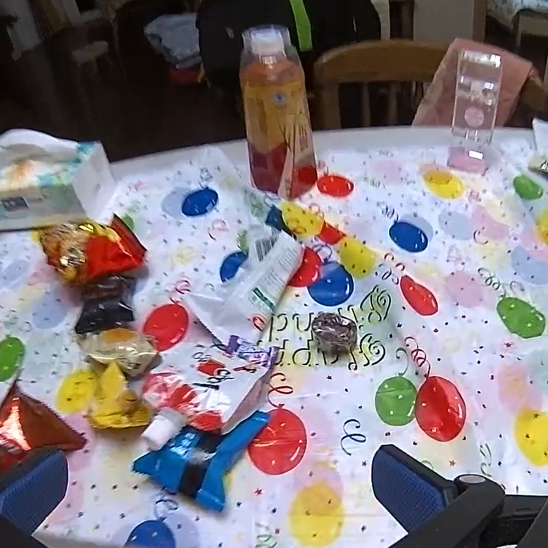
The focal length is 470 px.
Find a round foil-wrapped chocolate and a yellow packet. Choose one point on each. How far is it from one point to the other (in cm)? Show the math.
Round foil-wrapped chocolate: pixel (332, 330), depth ≈ 36.2 cm
Yellow packet: pixel (118, 407), depth ≈ 34.2 cm
Difference across the image ≈ 17.2 cm
Depth difference = 36.2 - 34.2 = 2.0 cm
Straight-line distance = √(difference across the image² + depth difference²) = √(17.2² + 2.0²) = 17.3 cm
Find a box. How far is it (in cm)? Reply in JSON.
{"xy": [30, 193], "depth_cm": 50.5}
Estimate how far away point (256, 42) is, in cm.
37.9
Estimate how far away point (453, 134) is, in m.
0.467
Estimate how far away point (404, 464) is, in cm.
11.0
